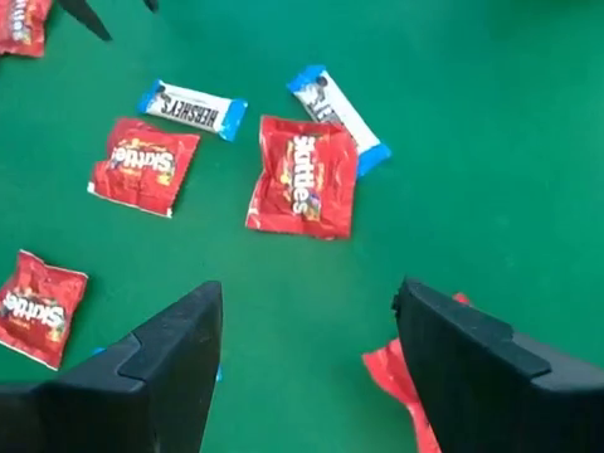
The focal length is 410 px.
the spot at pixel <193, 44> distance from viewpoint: 13.6 inches
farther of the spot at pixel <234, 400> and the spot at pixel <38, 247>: The spot at pixel <38, 247>
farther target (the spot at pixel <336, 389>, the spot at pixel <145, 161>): The spot at pixel <145, 161>
